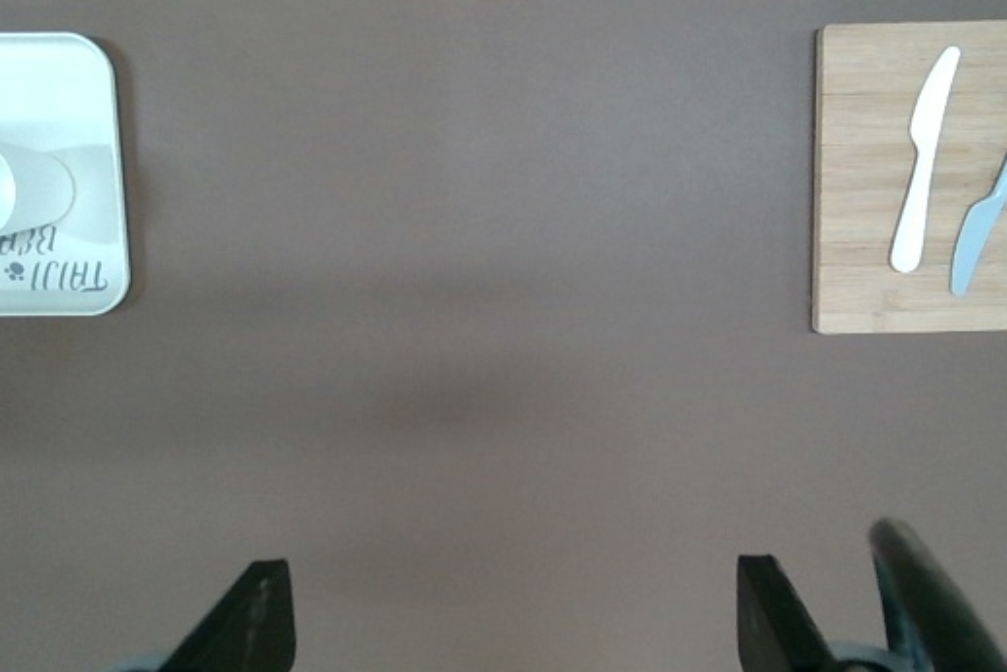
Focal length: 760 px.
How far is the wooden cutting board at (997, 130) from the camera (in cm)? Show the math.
True span ~ 23.6 cm
Edges: (997, 22), (997, 328)
Span in the image = 328 - 22 = 306 px
Depth = focal length * true span / span in the image = 760 * 23.6 / 306 = 58.6 cm
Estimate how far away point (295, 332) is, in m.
0.612
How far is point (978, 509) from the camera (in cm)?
62.8
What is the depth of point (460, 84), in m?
0.587
